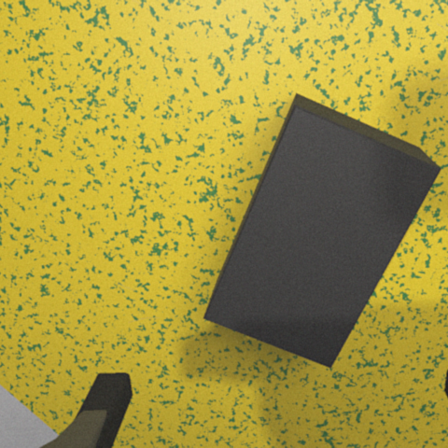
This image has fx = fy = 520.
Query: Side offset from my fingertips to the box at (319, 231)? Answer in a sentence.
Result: The off-center distance of the box at (319, 231) from the gripper centerline is 0.013 metres to the right.
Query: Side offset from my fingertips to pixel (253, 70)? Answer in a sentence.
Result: The off-center distance of pixel (253, 70) from the gripper centerline is 0.014 metres to the left.
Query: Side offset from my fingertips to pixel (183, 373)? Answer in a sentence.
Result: The off-center distance of pixel (183, 373) from the gripper centerline is 0.054 metres to the left.
